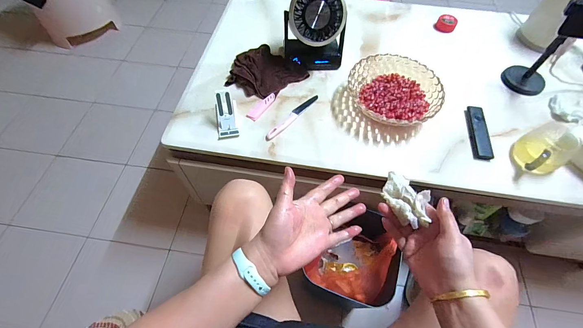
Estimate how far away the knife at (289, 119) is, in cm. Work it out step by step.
Opposite edges: (266, 140), (315, 95)
Actual size across the view ~ 17.2 cm
Apparent size = sqrt((315 - 266)**2 + (140 - 95)**2) = 67 px
Focal length ~ 280 px
Distance = focal length * actual size / apparent size = 280 * 17.2 / 67 = 71.9 cm
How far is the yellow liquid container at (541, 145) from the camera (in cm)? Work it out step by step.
Opposite edges: (516, 165), (573, 131)
Actual size across the view ~ 15.4 cm
Apparent size = sqrt((573 - 516)**2 + (165 - 131)**2) = 66 px
Distance = focal length * actual size / apparent size = 280 * 15.4 / 66 = 65.3 cm
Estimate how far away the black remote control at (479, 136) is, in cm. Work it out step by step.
Opposite edges: (472, 106), (484, 160)
Actual size across the view ~ 13.9 cm
Apparent size = sqrt((484 - 472)**2 + (160 - 106)**2) = 55 px
Distance = focal length * actual size / apparent size = 280 * 13.9 / 55 = 70.8 cm
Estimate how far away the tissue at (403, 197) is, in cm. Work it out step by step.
Opposite edges: (380, 194), (431, 222)
Actual size across the view ~ 8.6 cm
Apparent size = sqrt((431 - 380)**2 + (222 - 194)**2) = 58 px
Distance = focal length * actual size / apparent size = 280 * 8.6 / 58 = 41.5 cm
